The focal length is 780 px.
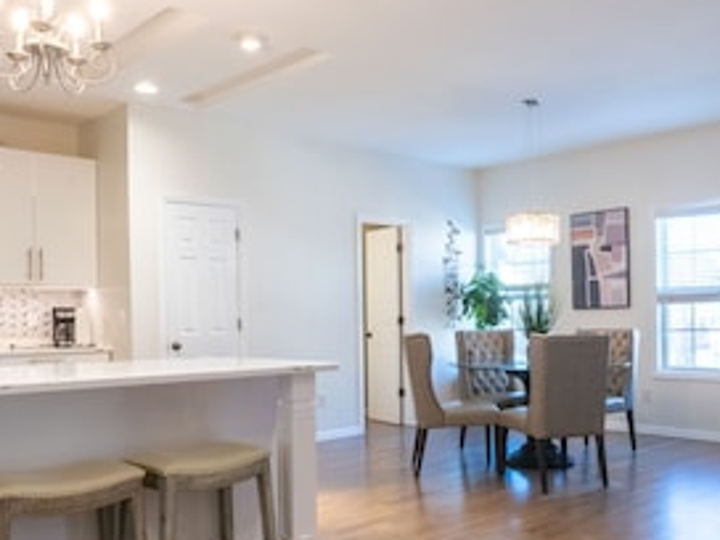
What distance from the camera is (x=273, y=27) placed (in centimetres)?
445

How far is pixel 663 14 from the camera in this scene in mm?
4054

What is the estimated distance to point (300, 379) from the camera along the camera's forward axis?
10.7ft

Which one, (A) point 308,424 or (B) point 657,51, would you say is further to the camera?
(B) point 657,51

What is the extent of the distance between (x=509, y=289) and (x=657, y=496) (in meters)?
3.80

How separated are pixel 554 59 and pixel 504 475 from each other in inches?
107

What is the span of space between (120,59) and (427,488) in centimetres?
324

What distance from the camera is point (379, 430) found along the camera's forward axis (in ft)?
24.4

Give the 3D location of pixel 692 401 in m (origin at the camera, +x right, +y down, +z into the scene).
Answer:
(2.91, 1.14, 6.40)

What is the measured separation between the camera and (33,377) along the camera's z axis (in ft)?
8.99

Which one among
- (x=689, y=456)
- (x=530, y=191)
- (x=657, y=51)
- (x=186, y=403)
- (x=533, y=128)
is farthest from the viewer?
(x=530, y=191)

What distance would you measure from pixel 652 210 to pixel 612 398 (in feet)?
6.51

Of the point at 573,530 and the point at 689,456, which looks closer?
the point at 573,530

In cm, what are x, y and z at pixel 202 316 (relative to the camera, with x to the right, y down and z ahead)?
(-119, 38, 627)

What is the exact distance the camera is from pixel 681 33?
4.31m

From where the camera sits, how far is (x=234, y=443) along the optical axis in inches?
125

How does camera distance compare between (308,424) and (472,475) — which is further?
(472,475)

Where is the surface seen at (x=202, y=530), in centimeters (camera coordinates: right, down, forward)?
(-62, 107, 320)

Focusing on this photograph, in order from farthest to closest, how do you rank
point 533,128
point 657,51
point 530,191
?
1. point 530,191
2. point 533,128
3. point 657,51

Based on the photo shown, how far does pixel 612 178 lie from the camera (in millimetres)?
7102

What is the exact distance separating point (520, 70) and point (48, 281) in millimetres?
3697

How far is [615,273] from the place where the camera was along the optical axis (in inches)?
276

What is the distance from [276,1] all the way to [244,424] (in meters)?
2.12
